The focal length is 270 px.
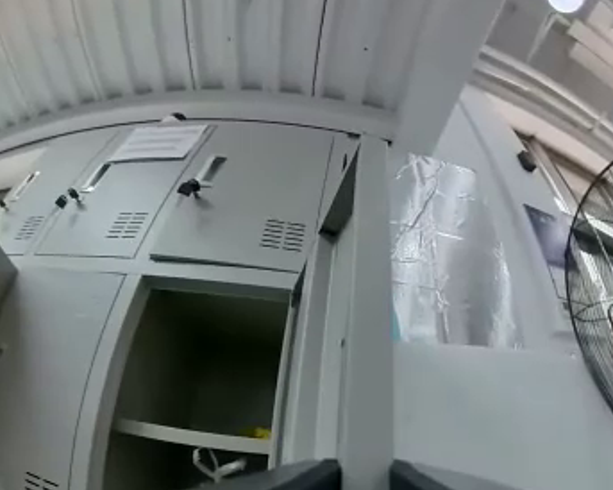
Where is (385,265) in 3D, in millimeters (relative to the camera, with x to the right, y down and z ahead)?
(37, 9, 125)

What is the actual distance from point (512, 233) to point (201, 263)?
1.452 m

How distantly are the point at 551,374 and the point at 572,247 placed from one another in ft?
5.321

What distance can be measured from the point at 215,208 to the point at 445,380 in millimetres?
460

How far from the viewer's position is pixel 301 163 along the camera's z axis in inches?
23.57

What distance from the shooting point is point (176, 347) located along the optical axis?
49.8 centimetres

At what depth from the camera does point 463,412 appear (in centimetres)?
23.0

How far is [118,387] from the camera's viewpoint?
32.2 cm

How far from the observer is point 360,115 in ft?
5.124

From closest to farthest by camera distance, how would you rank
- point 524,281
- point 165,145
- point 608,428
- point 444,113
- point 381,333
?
point 381,333 < point 608,428 < point 165,145 < point 524,281 < point 444,113

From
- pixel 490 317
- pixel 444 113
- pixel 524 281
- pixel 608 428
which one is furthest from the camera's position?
pixel 444 113

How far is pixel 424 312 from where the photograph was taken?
464 millimetres

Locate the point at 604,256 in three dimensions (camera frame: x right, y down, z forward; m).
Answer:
(2.522, -0.123, 1.529)

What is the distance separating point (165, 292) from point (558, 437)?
649mm

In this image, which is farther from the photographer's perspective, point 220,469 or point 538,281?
point 538,281

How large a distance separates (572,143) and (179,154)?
4629 millimetres

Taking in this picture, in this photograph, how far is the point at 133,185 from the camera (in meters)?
0.559

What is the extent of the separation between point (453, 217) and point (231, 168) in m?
0.528

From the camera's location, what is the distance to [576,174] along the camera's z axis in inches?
109.38

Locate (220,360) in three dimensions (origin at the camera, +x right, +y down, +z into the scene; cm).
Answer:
(-21.9, 26.7, 61.8)

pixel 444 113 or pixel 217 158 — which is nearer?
pixel 217 158

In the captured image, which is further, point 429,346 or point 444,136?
point 444,136

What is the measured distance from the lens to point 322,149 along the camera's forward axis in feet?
2.110
